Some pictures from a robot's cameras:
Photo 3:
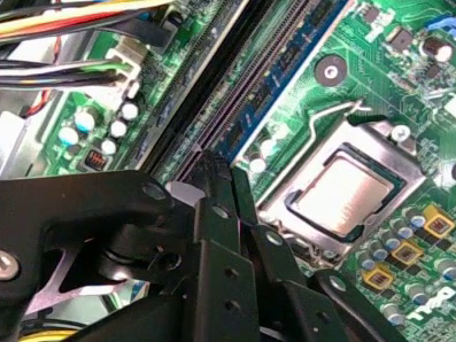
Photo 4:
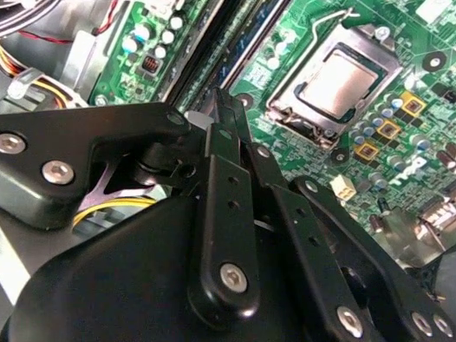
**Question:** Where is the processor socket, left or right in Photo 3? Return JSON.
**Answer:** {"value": "right"}

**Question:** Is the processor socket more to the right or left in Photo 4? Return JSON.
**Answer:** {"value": "right"}

